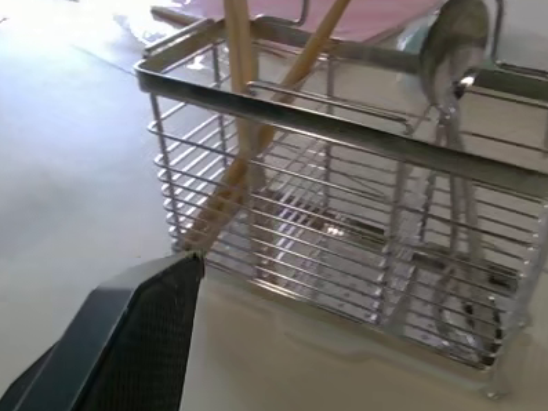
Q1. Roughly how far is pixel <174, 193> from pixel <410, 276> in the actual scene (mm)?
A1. 143 mm or so.

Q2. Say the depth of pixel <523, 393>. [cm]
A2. It's roughly 26.5 cm from the lens.

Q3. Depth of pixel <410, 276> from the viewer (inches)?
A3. About 11.6 in from the camera.

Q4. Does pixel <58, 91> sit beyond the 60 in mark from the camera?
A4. No

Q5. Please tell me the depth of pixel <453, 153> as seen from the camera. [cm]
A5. 20.8 cm, roughly.

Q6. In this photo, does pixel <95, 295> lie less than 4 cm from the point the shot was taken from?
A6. No

